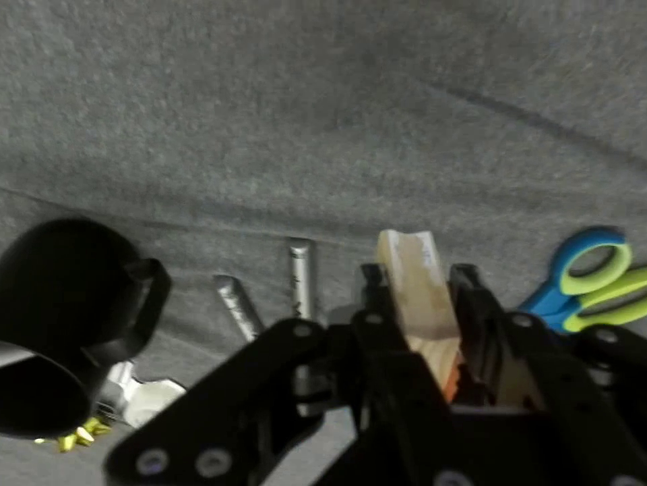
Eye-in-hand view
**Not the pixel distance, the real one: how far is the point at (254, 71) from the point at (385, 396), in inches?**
7.7 inches

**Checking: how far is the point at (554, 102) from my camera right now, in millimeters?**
249 millimeters

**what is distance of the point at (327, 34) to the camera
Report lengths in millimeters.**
232 millimeters

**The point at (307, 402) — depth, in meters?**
0.118 meters

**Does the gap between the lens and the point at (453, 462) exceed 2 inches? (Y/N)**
Y

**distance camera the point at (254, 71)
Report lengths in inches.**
9.6 inches

